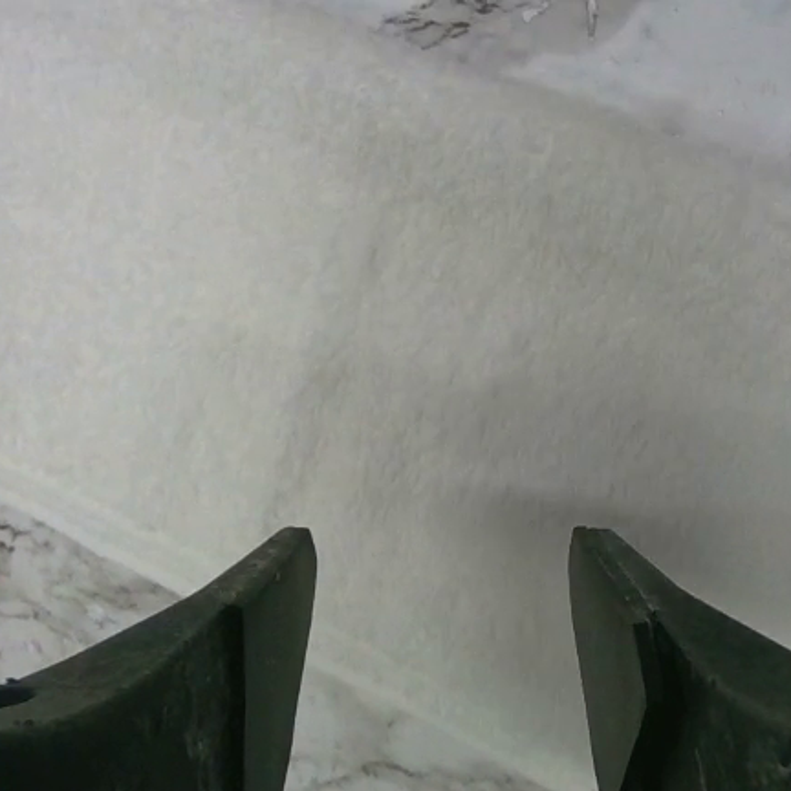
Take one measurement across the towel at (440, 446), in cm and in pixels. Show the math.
Actual size ≈ 15.7 cm
Opposite edges: (366, 687), (549, 93)
Apparent size = √((549 - 366)² + (687 - 93)²) = 622 px
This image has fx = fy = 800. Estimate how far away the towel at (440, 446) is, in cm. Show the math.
Depth = focal length · actual size / apparent size = 800 · 15.7 / 622 = 20.2 cm
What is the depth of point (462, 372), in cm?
18.7
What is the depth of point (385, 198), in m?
0.183
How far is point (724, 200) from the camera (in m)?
0.160
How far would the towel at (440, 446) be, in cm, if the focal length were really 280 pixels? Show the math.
Depth = focal length · actual size / apparent size = 280 · 15.7 / 622 = 7.1 cm
